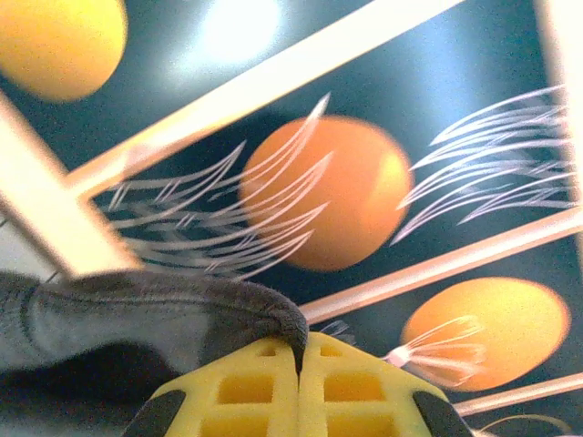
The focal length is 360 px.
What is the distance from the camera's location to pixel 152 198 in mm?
508

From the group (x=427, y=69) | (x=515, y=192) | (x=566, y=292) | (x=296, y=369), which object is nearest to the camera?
(x=296, y=369)

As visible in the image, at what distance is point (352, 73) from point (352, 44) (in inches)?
1.22

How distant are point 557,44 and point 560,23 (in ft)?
0.07

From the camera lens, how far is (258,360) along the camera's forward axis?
2.93 inches

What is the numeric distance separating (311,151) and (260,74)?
113mm

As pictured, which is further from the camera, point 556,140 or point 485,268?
point 485,268

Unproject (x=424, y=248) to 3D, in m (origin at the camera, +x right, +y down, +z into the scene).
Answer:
(0.197, 0.042, 0.528)

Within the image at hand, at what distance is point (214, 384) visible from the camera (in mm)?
68

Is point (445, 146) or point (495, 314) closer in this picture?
point (445, 146)

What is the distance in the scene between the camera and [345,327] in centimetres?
61.0

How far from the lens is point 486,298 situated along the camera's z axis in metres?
0.57

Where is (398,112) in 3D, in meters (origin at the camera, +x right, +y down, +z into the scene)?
(0.133, -0.132, 0.438)

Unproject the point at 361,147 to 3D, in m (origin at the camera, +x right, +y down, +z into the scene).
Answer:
(0.091, -0.094, 0.461)

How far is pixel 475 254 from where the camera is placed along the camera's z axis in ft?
1.74

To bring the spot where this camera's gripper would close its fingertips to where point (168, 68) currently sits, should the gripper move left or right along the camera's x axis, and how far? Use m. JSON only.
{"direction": "left", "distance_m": 0.146}

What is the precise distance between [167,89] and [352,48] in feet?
0.74

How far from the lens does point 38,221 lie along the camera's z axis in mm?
528

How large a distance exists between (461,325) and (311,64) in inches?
18.74

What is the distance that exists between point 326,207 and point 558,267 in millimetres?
364

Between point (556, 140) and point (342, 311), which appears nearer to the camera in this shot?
point (556, 140)

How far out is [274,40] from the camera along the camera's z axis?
1.334ft

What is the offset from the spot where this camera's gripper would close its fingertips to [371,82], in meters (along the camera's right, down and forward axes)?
(0.095, -0.197, 0.329)

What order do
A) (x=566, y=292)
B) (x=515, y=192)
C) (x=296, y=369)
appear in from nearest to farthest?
(x=296, y=369)
(x=515, y=192)
(x=566, y=292)

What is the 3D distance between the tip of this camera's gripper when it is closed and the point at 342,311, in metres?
0.52

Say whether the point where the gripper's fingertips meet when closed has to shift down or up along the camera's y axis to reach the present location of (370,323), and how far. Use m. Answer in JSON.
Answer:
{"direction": "down", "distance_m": 0.138}

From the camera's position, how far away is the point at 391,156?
46.4 cm
